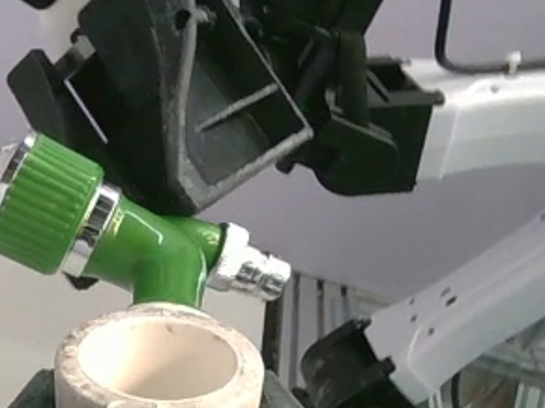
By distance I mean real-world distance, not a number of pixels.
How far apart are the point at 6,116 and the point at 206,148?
2.138 feet

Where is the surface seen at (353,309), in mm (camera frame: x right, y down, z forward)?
(94, 127, 882)

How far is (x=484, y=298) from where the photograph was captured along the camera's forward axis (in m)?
0.54

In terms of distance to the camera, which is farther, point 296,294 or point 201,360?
point 296,294

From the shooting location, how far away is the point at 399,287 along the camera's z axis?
92.6 cm

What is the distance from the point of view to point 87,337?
0.401 ft

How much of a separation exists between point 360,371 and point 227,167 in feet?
1.09

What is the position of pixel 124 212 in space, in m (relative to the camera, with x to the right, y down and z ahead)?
(-0.043, 0.002, 0.211)

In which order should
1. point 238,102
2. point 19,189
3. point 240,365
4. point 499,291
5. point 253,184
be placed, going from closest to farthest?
point 240,365
point 19,189
point 238,102
point 499,291
point 253,184

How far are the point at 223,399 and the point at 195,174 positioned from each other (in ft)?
0.44

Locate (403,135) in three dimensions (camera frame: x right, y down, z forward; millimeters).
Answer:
(69, -36, 414)

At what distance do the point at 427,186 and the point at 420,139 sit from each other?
45.3 cm

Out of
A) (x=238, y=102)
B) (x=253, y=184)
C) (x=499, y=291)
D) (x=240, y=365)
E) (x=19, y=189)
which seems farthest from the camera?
(x=253, y=184)

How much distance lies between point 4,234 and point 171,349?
8.8 centimetres

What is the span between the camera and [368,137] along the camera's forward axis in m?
0.39

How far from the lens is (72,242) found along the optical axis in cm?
20.1

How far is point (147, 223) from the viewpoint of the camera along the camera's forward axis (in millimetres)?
215

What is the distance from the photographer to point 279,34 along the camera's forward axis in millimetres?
369

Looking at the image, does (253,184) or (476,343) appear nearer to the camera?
(476,343)

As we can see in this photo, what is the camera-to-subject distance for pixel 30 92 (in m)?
0.31

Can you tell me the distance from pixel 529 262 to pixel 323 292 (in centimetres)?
38.2

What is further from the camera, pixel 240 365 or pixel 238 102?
pixel 238 102

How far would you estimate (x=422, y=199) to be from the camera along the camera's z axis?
0.87 metres
